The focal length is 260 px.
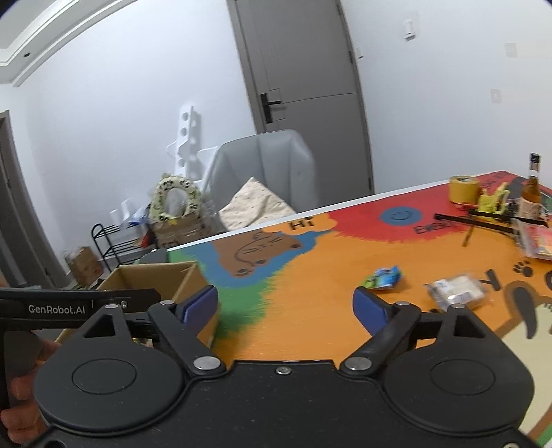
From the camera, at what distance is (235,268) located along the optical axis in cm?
46.9

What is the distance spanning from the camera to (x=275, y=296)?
378 millimetres

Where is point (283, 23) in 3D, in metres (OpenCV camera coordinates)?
(0.000, -1.558, 1.510)

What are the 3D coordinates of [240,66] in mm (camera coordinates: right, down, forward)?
(-319, -1204, 1637)

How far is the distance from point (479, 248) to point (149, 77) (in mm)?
2203

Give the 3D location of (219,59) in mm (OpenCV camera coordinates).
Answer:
(-478, -1258, 1594)

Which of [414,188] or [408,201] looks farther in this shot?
[414,188]

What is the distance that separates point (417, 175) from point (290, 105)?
1.060 metres

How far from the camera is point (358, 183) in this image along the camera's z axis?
2.133 meters

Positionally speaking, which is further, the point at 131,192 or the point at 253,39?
the point at 131,192

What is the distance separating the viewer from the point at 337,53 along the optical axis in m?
1.650

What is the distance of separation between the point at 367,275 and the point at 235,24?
2007 millimetres

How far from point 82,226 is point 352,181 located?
2.604m

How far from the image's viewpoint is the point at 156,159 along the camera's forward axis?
1841 mm

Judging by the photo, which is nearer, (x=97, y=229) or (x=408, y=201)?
(x=408, y=201)

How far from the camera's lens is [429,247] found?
39.4cm

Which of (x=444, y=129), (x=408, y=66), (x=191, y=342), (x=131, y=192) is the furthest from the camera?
(x=131, y=192)

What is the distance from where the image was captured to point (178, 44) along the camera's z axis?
1.489m

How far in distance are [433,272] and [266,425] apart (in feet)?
1.246

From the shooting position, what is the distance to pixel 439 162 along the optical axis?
1108 mm

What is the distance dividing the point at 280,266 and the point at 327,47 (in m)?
1.915

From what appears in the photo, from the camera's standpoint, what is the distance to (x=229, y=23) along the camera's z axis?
1.471m

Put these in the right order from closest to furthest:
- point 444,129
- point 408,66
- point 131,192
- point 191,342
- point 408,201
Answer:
1. point 191,342
2. point 408,201
3. point 444,129
4. point 408,66
5. point 131,192
